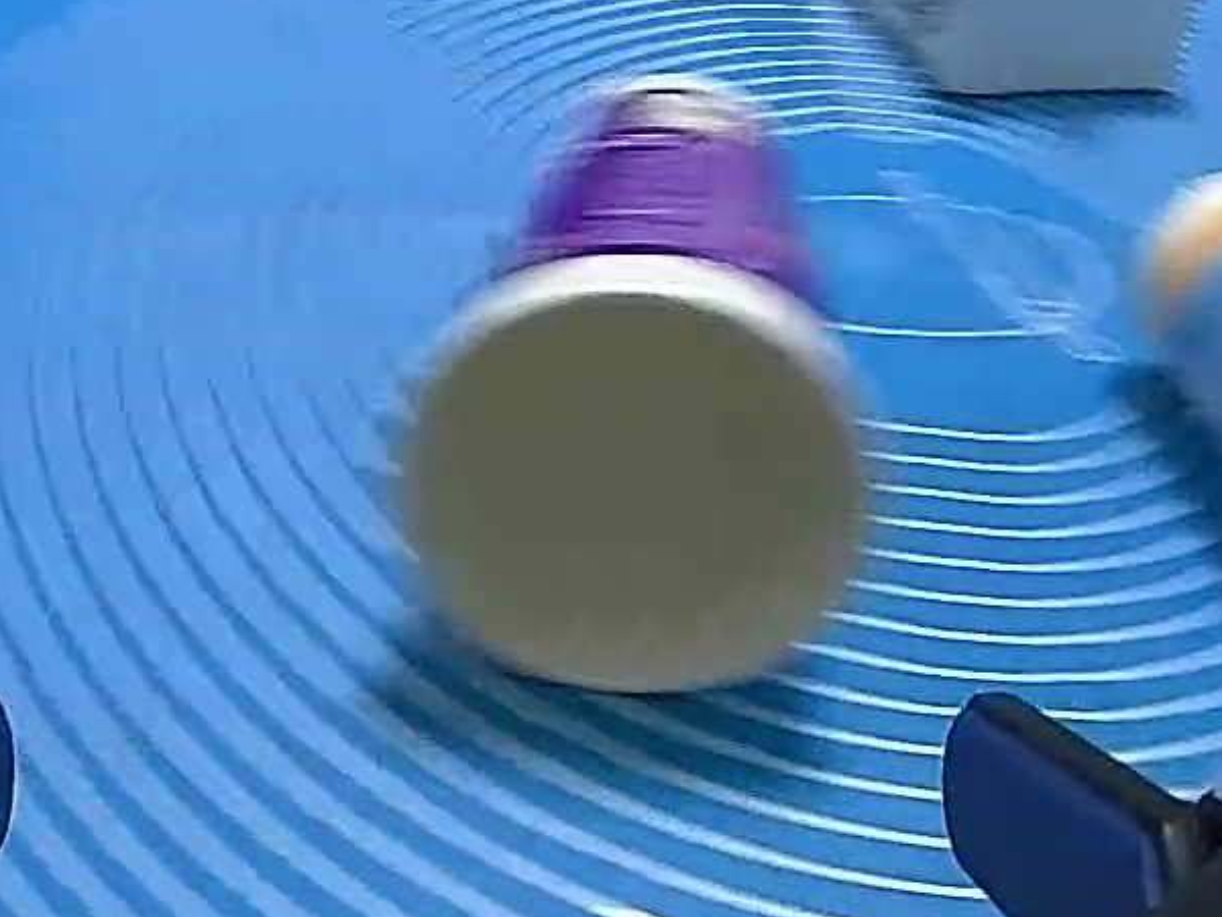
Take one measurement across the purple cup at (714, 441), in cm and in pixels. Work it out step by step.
Actual size: about 7.4 cm
Opposite edges: (477, 291), (864, 536)
Size in pixels = sqrt((864 - 477)^2 + (536 - 291)^2) = 458 px
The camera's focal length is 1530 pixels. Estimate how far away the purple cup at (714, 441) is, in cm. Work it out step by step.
Depth = focal length * actual size / size in pixels = 1530 * 7.4 / 458 = 24.7 cm
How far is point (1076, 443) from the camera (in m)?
0.322
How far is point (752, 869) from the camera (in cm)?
23.6
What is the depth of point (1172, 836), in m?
0.098
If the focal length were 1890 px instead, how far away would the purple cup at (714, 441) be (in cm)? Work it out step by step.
Depth = focal length * actual size / size in pixels = 1890 * 7.4 / 458 = 30.5 cm
